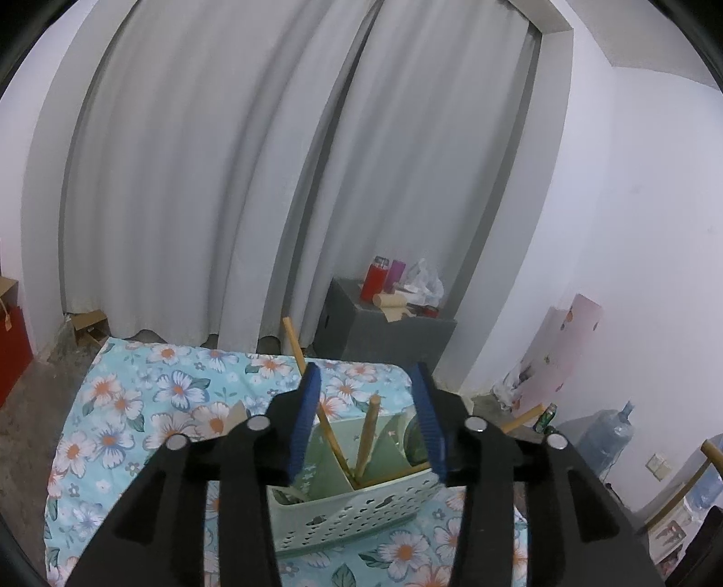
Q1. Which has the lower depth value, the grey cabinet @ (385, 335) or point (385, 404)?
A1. point (385, 404)

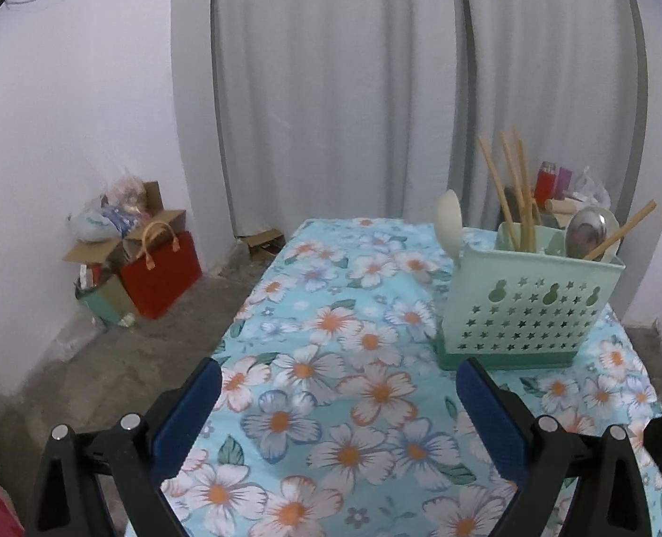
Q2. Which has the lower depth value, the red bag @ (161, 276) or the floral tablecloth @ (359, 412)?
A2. floral tablecloth

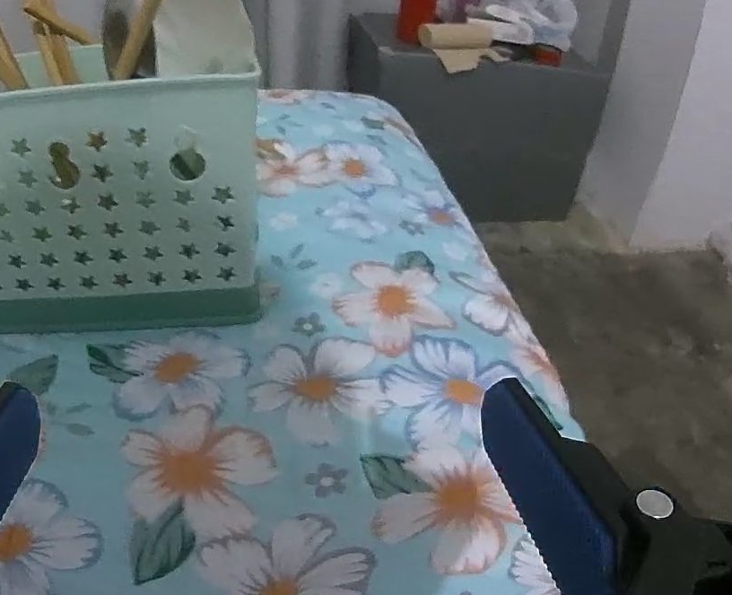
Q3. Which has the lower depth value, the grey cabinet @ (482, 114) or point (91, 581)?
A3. point (91, 581)

